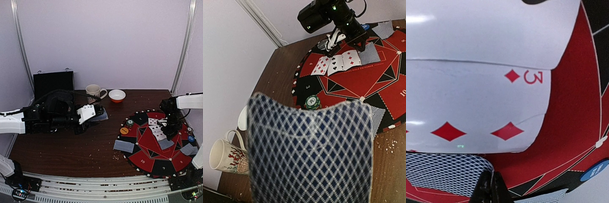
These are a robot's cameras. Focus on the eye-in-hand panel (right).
* **the face-down card seen at x=435, y=171 left-right offset:** 4 centimetres to the left
* **the face-down card seen at x=435, y=171 depth from viewpoint:** 9 centimetres
